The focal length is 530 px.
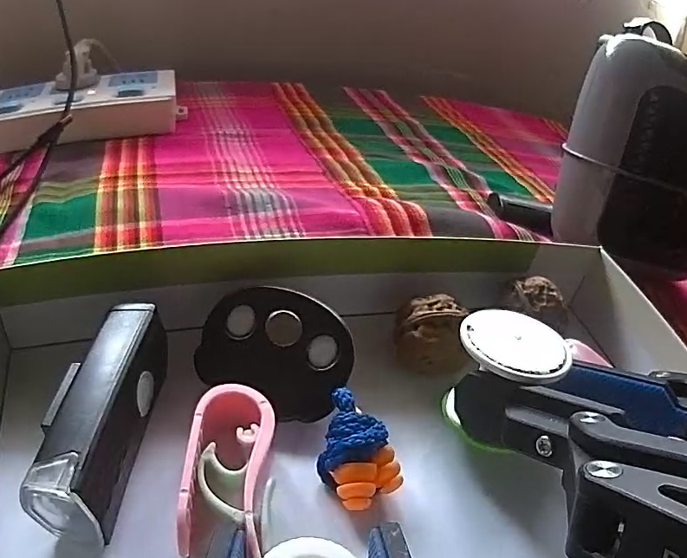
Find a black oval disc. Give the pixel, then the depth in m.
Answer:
[276, 344], 0.149 m

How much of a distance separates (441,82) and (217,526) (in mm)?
543

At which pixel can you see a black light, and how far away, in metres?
(107, 422), 0.115 metres

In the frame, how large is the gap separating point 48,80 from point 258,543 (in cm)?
48.9

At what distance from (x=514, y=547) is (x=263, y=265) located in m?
0.116

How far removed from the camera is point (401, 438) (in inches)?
6.22

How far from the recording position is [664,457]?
87 millimetres

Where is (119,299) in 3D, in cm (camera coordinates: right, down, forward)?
(-7.0, 0.4, 15.9)

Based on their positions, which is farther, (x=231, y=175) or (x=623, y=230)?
(x=231, y=175)

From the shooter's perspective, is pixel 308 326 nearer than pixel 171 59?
Yes

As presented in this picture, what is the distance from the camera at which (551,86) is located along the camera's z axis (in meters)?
0.588

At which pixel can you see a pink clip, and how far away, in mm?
(224, 457), 128 mm

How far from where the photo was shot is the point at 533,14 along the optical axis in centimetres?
53.2

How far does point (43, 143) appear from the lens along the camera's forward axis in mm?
268

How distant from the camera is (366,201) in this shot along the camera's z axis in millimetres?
275

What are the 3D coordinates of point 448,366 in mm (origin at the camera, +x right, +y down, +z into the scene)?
(35, 28, 172)

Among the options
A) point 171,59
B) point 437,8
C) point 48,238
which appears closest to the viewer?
point 48,238

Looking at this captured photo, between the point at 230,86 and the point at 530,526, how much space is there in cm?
40.1

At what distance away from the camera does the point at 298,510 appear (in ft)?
0.434

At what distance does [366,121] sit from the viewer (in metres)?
0.396
